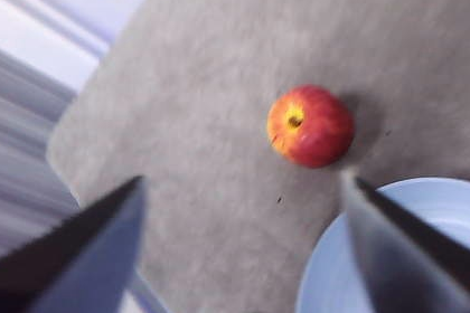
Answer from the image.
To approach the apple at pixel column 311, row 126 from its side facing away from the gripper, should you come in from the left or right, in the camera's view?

right

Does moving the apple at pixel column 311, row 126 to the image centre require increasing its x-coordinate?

no

